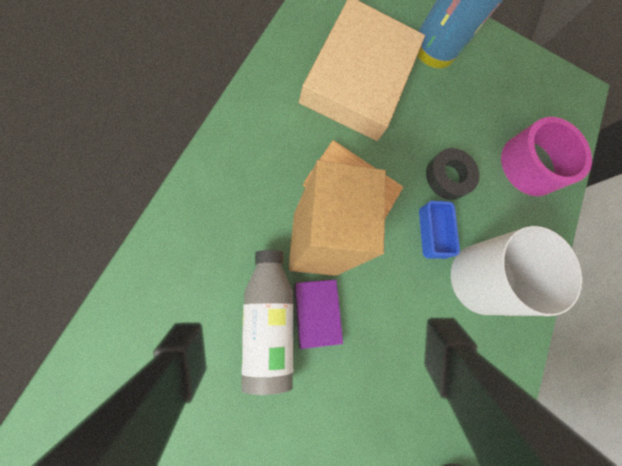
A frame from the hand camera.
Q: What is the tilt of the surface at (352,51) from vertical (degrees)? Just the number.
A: 90
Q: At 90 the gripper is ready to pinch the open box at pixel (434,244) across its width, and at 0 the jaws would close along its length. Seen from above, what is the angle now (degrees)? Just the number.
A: 90
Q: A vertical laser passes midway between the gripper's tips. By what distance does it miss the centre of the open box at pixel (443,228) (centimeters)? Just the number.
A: 23.2
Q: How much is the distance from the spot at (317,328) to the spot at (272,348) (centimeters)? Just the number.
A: 6.2
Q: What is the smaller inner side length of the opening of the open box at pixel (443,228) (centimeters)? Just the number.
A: 2.9
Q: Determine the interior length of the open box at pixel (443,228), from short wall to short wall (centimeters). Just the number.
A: 6.0
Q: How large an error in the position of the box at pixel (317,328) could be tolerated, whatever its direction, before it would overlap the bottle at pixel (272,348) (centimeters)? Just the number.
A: 0.7
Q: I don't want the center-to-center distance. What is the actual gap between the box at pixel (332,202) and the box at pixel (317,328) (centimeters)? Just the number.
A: 0.6
